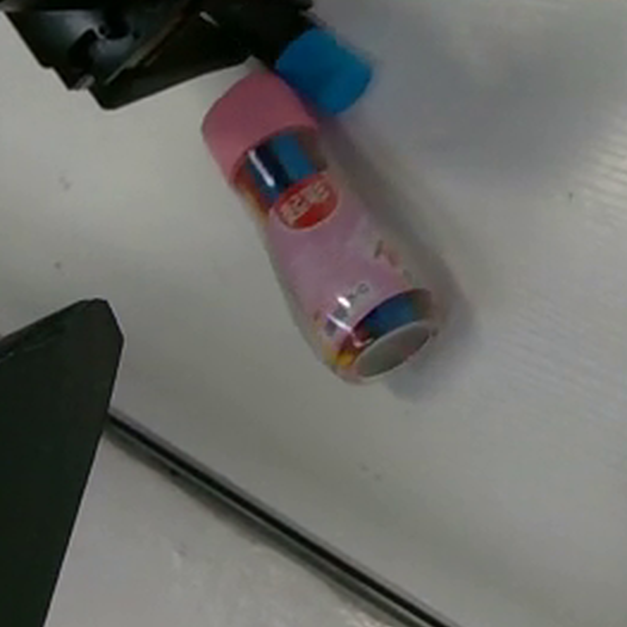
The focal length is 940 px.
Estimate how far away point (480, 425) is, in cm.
33.7
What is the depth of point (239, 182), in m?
0.355
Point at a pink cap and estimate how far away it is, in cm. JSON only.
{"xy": [263, 106], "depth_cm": 35.6}
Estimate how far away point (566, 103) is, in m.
0.338
